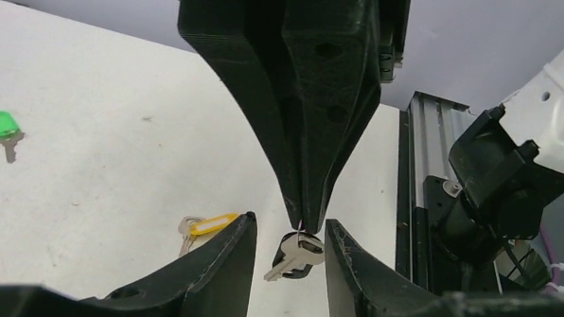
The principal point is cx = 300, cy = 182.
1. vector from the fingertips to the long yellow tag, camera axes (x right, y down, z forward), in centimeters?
(-7.7, 2.3, 19.9)
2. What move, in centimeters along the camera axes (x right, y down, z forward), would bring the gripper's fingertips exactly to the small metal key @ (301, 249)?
(0.5, 1.7, 4.1)
